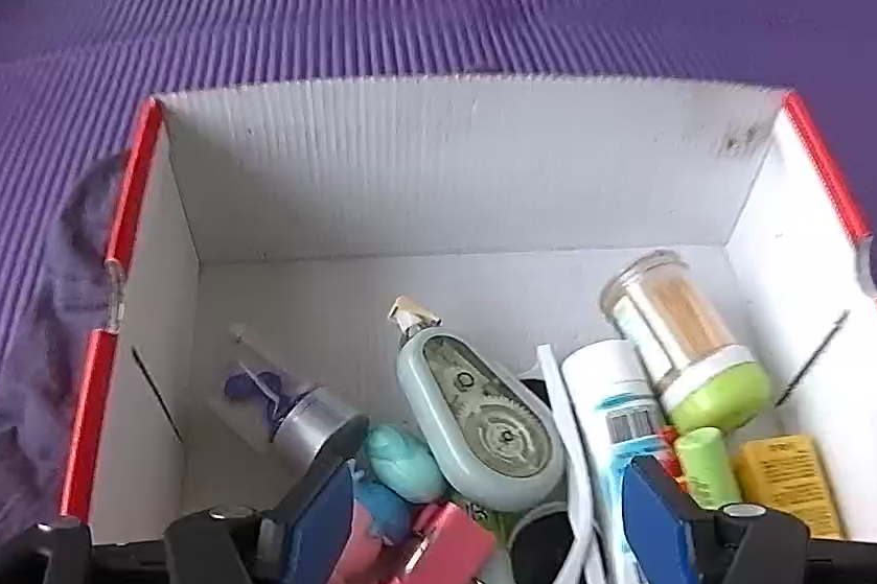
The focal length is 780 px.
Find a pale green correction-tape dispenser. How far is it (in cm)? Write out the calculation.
Position in the image: (481, 415)
Edge pixels: (430, 322), (530, 508)
Span in the image = sqrt((530 - 430)^2 + (508 - 322)^2) = 211 px
Actual span ≈ 8.4 cm
Distance from the camera = focal length * actual span / span in the image = 780 * 8.4 / 211 = 31.1 cm
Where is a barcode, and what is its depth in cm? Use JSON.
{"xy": [632, 425], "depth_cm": 30.5}
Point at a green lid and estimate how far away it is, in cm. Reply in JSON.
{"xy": [721, 397], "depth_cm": 30.4}
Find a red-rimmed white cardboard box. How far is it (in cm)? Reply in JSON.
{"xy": [464, 176], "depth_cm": 34.7}
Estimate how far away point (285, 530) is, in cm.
10.1
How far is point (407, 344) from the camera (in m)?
0.307
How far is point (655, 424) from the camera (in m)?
0.308
